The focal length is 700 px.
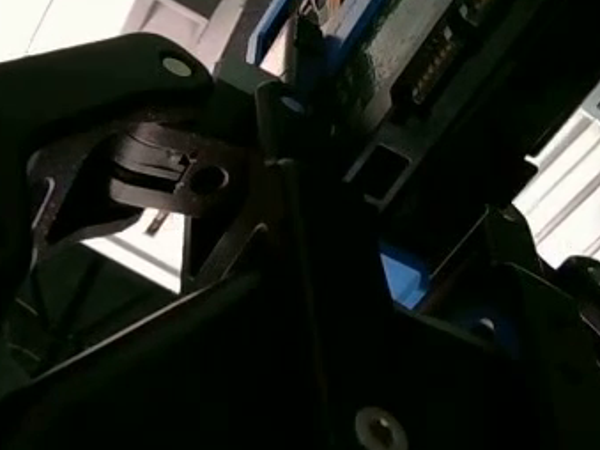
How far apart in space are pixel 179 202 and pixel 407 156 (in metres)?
0.04

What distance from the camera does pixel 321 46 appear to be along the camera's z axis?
15.6 centimetres

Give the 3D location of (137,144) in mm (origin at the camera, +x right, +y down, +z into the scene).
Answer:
(-25, -12, 106)

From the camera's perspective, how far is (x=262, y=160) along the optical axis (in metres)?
0.11

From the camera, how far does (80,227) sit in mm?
104

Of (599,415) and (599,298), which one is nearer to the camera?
(599,415)

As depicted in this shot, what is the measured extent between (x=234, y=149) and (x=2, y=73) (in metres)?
0.04

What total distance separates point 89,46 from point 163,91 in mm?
13

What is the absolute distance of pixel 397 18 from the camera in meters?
0.13

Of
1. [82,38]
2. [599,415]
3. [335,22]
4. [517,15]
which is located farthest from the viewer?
[82,38]

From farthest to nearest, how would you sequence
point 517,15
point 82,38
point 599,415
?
1. point 82,38
2. point 517,15
3. point 599,415

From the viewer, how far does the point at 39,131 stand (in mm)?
86

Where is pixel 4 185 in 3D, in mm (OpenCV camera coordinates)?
(-32, -4, 77)

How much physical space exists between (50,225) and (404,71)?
6.3 centimetres

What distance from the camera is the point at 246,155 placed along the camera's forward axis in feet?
0.37

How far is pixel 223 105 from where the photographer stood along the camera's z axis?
0.12m

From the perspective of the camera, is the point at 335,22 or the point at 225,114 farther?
the point at 335,22

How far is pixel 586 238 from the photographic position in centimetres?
51.7

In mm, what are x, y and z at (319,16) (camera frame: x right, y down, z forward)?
(5, -54, 176)

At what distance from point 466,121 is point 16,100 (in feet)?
0.23

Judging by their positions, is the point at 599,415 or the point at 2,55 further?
the point at 2,55

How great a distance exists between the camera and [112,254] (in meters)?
0.56
